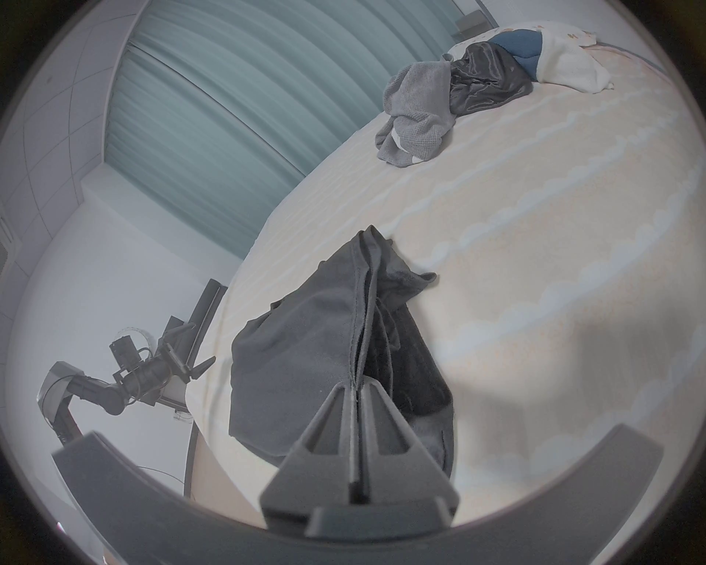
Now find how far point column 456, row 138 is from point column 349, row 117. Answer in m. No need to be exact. 1.28 m
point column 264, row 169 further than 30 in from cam yes
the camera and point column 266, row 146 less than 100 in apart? yes
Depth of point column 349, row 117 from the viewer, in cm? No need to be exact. 107 cm
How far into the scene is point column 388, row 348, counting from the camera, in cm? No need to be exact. 12 cm
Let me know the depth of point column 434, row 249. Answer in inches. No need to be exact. 6 in
